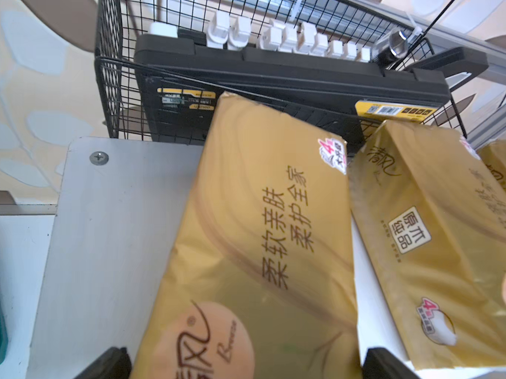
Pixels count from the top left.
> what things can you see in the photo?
there are gold packages with chinese writing, a black wire basket, a black object with white pieces along the top, a pale metal panel and dark gripper tips at the bottom.
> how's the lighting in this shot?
bright and fairly even
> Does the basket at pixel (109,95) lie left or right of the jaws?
Left, judging by the image.
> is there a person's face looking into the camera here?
no, there's no person's face in view.
